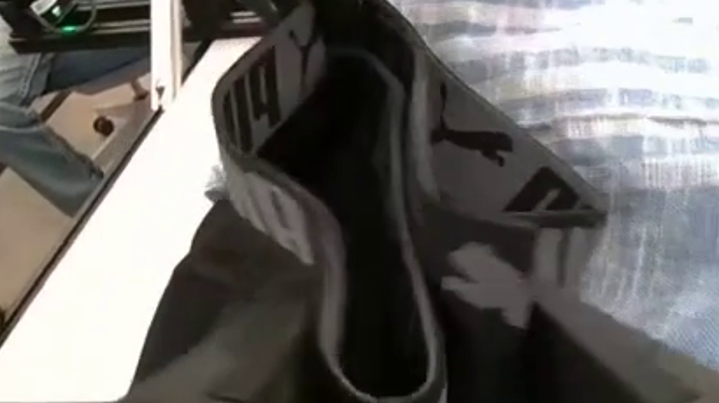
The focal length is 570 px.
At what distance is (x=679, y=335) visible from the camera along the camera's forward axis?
4.78 inches

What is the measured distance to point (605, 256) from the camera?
13.9cm

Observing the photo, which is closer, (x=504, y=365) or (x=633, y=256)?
(x=504, y=365)

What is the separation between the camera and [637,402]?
0.06m

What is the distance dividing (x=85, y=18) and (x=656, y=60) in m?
0.66

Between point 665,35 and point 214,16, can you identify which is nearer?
point 665,35

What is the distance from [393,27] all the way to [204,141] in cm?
35.4

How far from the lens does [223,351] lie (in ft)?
0.23

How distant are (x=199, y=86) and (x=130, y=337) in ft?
0.87

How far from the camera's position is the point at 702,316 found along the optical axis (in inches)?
4.79

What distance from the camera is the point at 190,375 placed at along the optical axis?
64 millimetres

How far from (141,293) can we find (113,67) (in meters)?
1.32

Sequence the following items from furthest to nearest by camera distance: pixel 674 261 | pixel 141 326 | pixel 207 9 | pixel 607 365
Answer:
pixel 207 9, pixel 141 326, pixel 674 261, pixel 607 365

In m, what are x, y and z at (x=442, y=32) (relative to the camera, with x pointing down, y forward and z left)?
(-0.056, 0.188, -0.028)

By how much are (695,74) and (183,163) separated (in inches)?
15.41

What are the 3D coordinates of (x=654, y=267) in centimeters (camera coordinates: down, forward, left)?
(1.5, 13.2, -6.9)

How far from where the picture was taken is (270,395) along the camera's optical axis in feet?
0.22

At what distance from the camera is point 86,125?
207.6 centimetres

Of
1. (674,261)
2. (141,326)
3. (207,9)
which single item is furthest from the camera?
(207,9)

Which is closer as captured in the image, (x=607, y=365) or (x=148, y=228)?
(x=607, y=365)

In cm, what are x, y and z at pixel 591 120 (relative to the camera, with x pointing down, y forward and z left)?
(-2.2, 15.2, -6.2)

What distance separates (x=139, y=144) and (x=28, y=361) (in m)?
0.20

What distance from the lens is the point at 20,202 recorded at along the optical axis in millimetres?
1961
